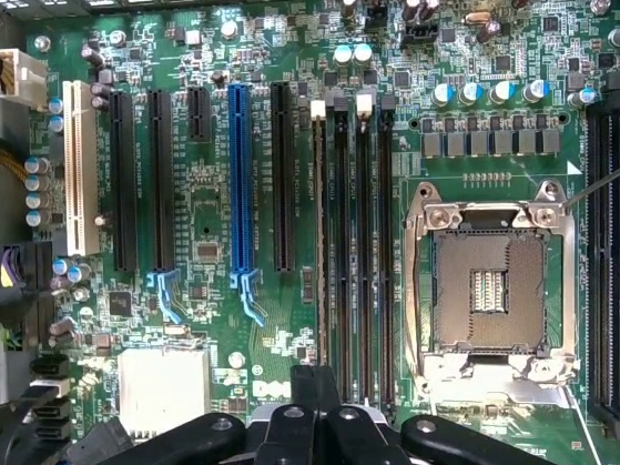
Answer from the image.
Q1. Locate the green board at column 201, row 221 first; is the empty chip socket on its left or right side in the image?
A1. right

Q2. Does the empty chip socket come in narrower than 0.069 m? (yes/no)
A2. Yes

